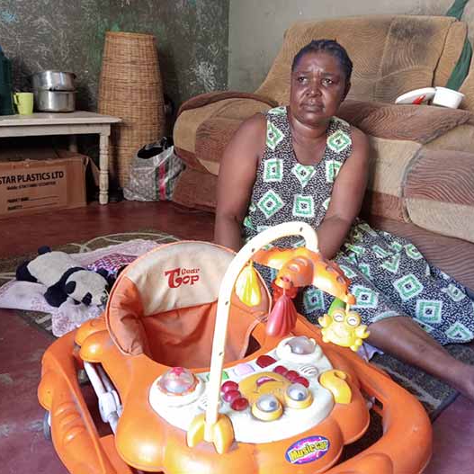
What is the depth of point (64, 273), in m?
1.439
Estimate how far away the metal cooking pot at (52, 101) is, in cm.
242.2
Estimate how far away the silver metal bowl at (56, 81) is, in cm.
242.4
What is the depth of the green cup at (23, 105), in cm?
231.2
